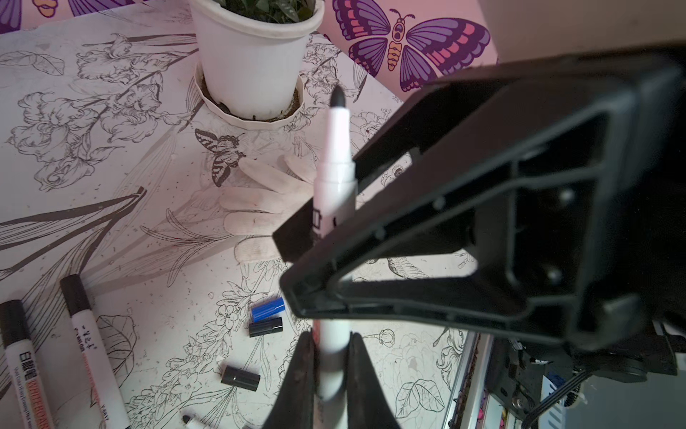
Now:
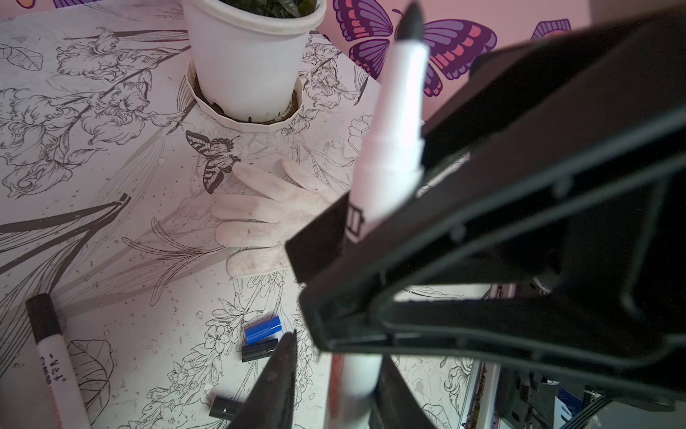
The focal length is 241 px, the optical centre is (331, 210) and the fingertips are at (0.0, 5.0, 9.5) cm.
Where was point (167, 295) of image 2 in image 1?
[181, 278]
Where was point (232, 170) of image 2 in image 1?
[238, 165]
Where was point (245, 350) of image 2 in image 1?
[252, 327]
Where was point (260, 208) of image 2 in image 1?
[265, 200]
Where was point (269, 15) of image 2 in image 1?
[270, 21]
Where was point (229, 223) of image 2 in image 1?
[236, 213]
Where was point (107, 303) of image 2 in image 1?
[129, 284]
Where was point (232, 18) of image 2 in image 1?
[236, 24]
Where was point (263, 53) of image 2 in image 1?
[265, 55]
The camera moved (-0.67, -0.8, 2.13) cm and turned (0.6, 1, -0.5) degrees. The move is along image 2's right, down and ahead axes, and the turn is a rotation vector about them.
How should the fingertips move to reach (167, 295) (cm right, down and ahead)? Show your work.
Same point in image 1: (181, 278)
Lens distortion: small
Corrected for the turn = (181, 278) rotated by (-0.6, -1, 0.5) degrees = (174, 280)
Disparity in y = 280 - 295 = -15 px
Pixels from centre = 280 - 210 = 70 px
Depth = (focal length × move down - pixels from centre × move ahead) / disparity = (241 × (-0.8) - 70 × 2.13) / (-15) = (-192.8 - 149.1) / (-15) = -341.9 / (-15) = 22.8 cm
Right of the camera ≈ -15.5 cm
Down from the camera ≈ 7.6 cm
From the fingertips = (right, down, depth) - fingertips = (-15.5, 7.6, 22.8) - (0.0, 5.0, 9.5) = (-15.5, 2.6, 13.3) cm
Between the fingers? no
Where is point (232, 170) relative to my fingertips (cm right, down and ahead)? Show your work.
Same point in image 1: (238, 165)
Lens distortion: small
Corrected for the turn = (238, 165) rotated by (-0.6, -1, 0.5) degrees = (234, 166)
Disparity in y = 166 - 170 = -4 px, too small to triangulate
Depth by eye ≈ 29.4 cm
Right of the camera ≈ -12.0 cm
Down from the camera ≈ -4.5 cm
From the fingertips = (right, down, depth) - fingertips = (-12.0, -4.5, 29.4) - (0.0, 5.0, 9.5) = (-12.0, -9.5, 19.9) cm
Between the fingers? no
